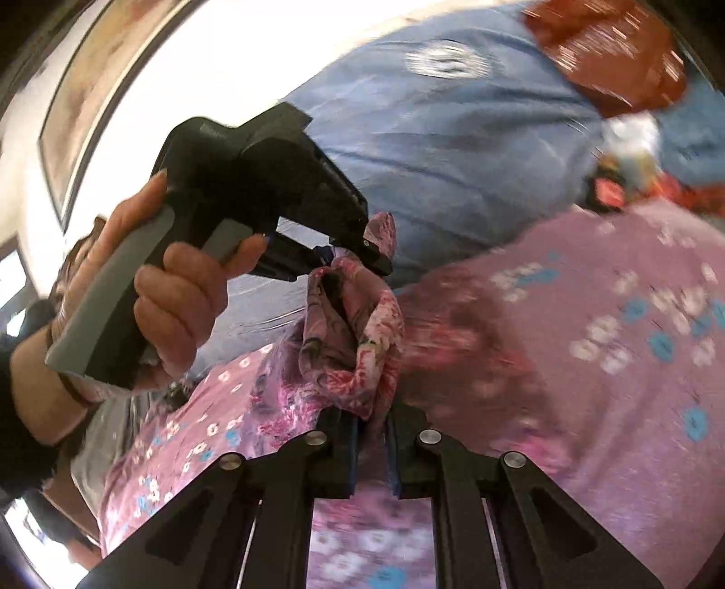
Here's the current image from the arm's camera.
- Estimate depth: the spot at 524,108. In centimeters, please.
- 26.7 centimeters
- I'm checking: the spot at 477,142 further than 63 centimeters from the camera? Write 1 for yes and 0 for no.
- 0
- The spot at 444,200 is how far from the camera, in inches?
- 13.9 inches
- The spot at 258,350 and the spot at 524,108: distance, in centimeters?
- 59.9 centimeters
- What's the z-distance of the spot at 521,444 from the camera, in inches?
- 4.9 inches
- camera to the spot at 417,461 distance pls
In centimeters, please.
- 7.0 centimeters
